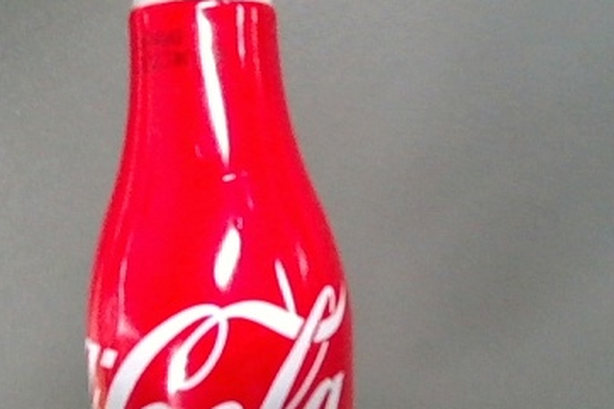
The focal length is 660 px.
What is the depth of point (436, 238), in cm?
34.0
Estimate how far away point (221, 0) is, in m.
0.105
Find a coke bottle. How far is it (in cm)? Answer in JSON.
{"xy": [219, 345], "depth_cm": 10.0}
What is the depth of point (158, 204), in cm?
10.4
